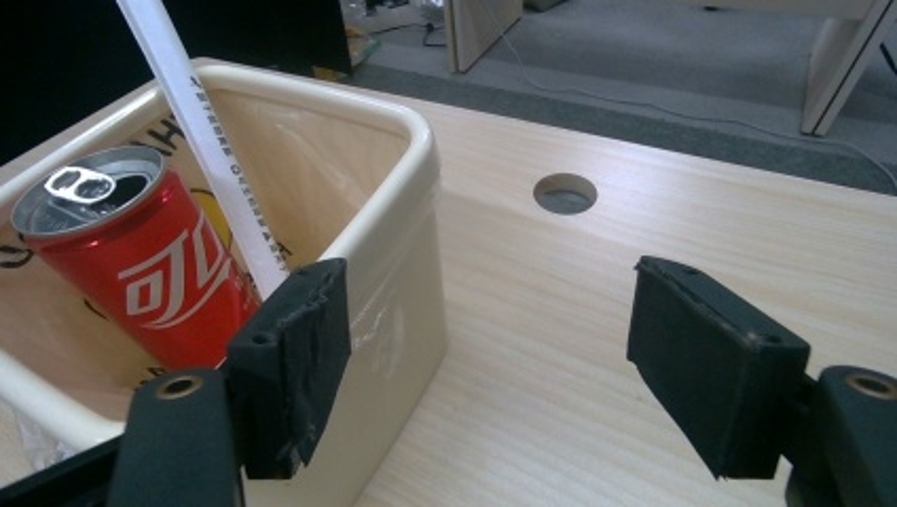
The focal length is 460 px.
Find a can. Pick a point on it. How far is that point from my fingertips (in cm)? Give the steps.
Where the fingertips would meet: at (484, 280), depth ≈ 11.2 cm
Can: at (111, 220), depth ≈ 16.1 cm
Forward = object depth - fingertip depth = 16.1 - 11.2 = 4.9 cm
Right of the fingertips ≈ -12.7 cm
Down from the fingertips ≈ -1.8 cm
Distance = sqrt(forward^2 + right^2 + down^2) = sqrt(4.9^2 + (-12.7)^2 + (-1.8)^2) = 13.7 cm
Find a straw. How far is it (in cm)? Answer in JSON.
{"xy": [191, 91], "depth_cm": 21.9}
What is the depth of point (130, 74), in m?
1.125
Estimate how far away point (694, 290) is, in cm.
7.9
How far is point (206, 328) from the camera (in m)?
0.208
